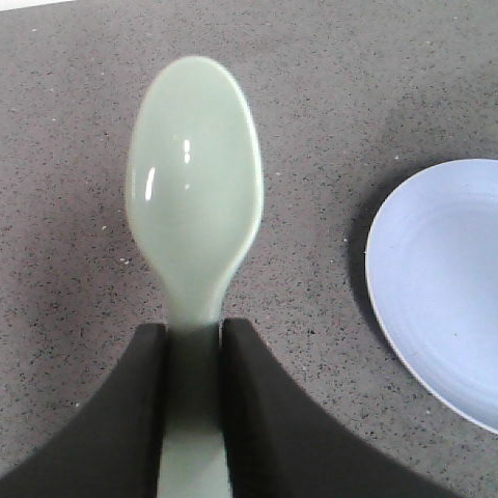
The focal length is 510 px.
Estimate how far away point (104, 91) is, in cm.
50.3
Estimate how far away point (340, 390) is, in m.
0.379
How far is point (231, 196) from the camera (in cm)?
12.8
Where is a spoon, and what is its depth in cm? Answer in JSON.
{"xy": [194, 170], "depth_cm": 12.8}
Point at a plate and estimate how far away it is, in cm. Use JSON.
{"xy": [449, 248], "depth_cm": 42.2}
